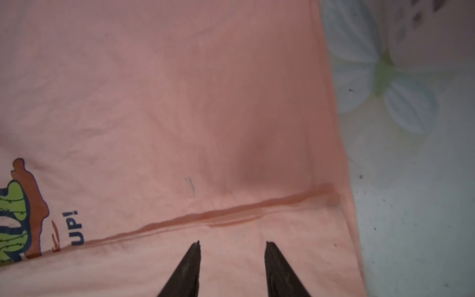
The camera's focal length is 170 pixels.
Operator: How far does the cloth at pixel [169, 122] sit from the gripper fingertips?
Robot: 9.9 centimetres
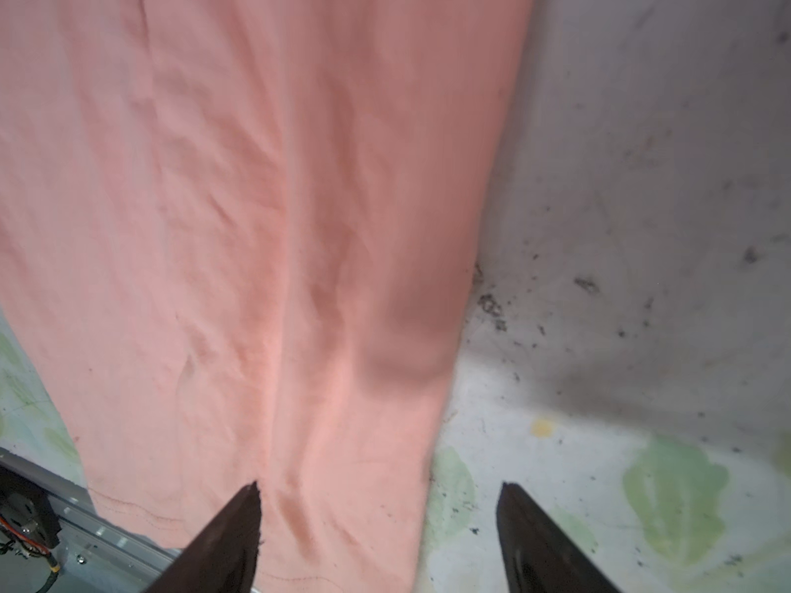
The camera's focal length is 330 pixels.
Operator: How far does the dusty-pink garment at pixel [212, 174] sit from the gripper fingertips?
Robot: 11.5 centimetres
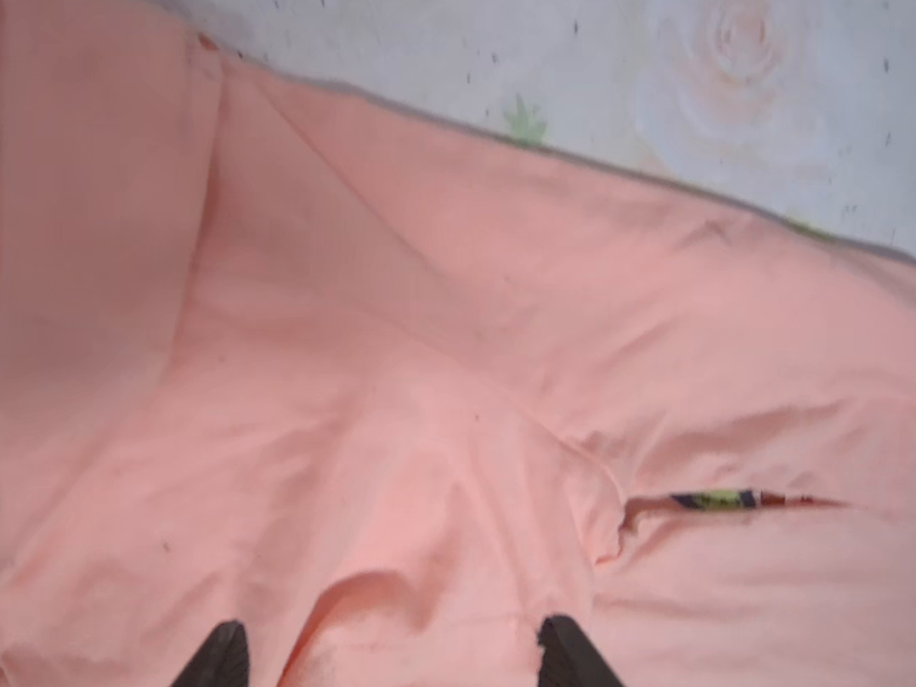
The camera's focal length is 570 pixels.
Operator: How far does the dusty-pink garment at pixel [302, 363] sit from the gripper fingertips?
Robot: 9.1 centimetres
